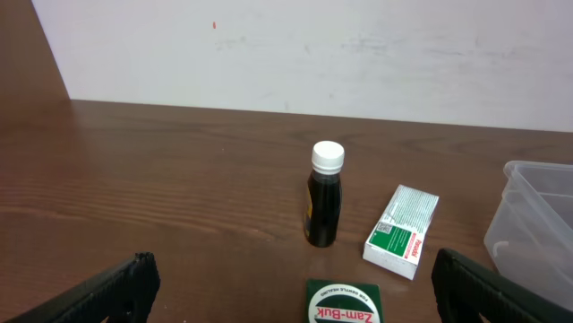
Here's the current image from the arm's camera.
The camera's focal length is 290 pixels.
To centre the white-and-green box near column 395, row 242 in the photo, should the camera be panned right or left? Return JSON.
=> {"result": "right"}
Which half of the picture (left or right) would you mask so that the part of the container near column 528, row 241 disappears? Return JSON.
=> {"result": "right"}
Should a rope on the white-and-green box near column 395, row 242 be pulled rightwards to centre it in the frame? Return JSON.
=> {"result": "no"}
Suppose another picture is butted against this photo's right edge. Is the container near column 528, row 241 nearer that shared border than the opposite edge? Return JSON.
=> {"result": "yes"}
